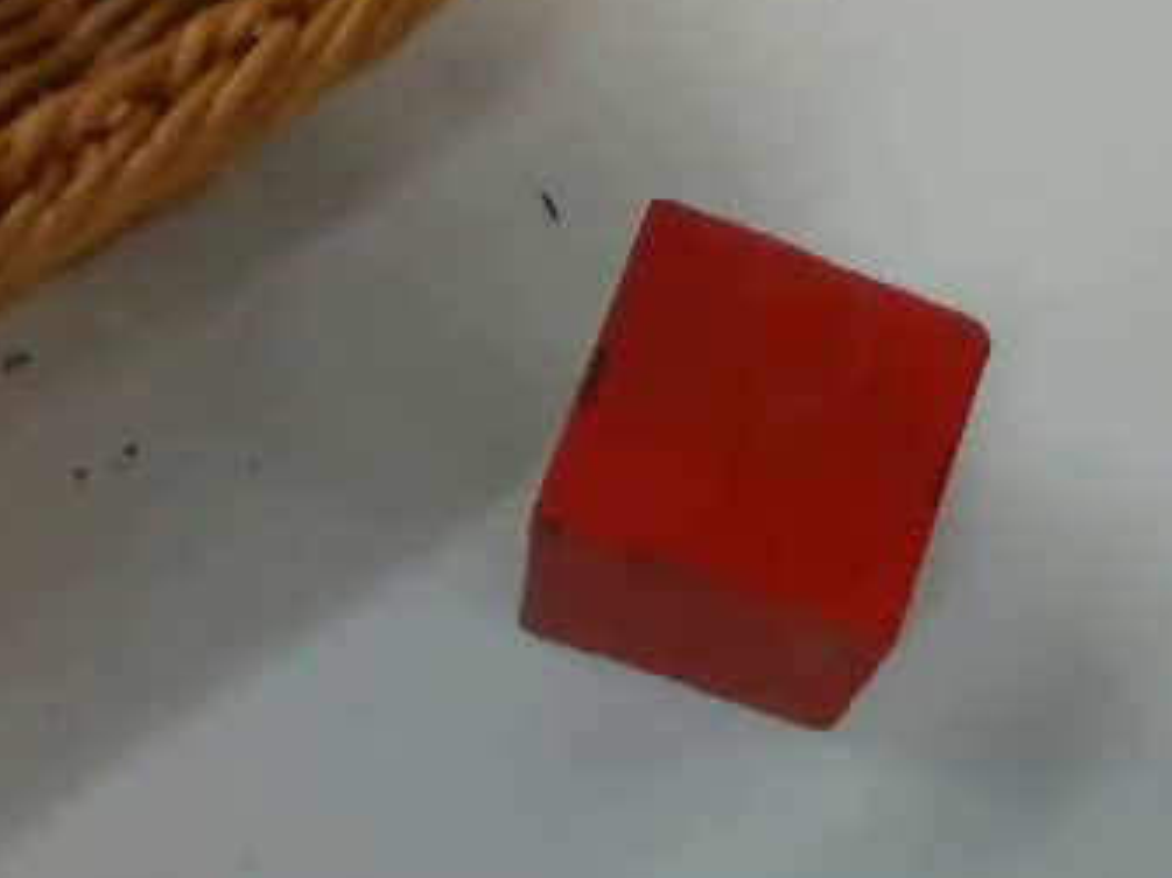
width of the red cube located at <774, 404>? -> 4.9 cm
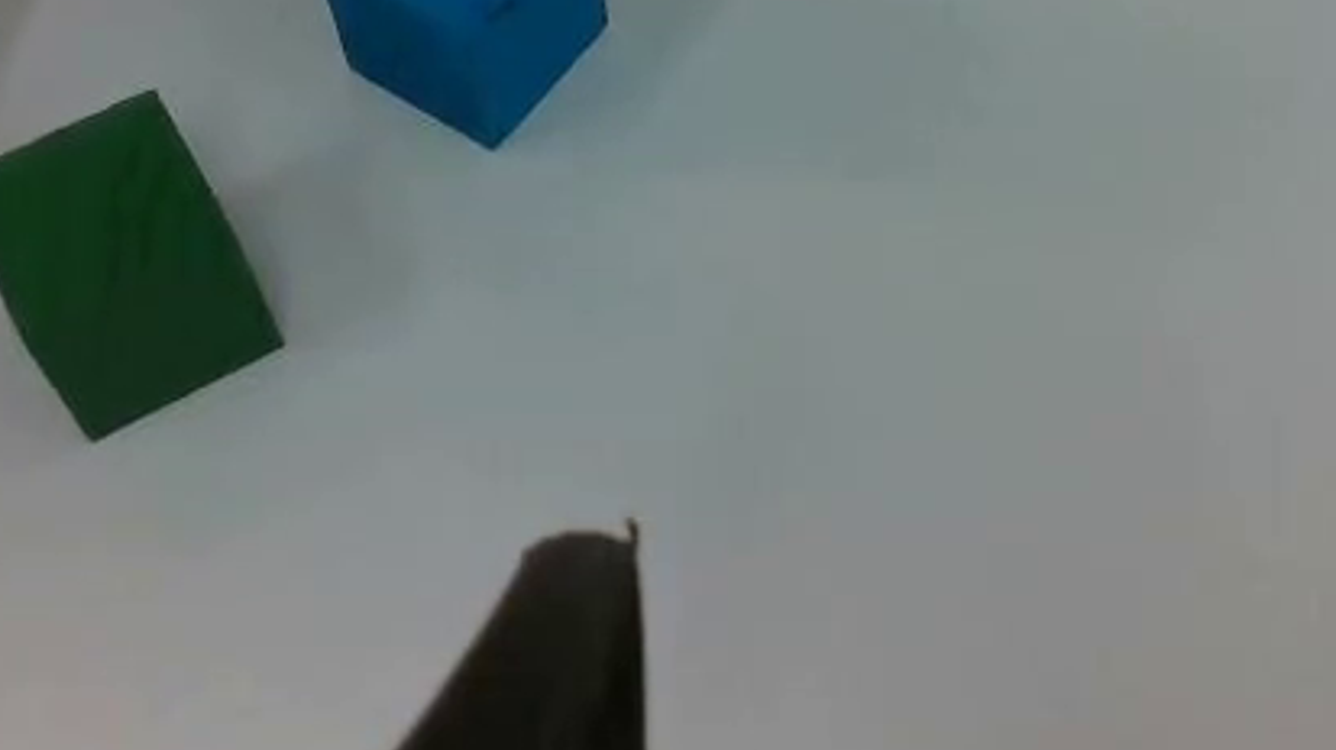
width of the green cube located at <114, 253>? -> 4.9 cm
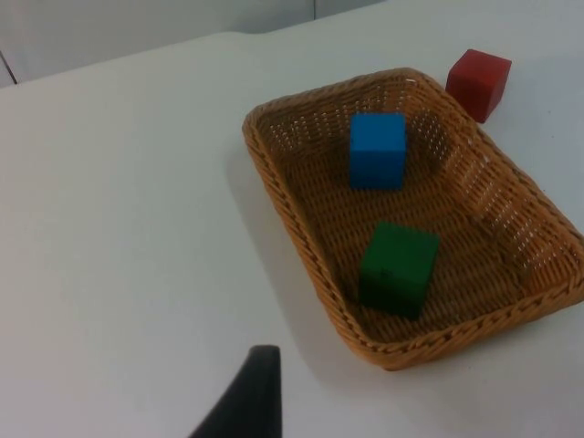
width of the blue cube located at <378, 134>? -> 4.7 cm
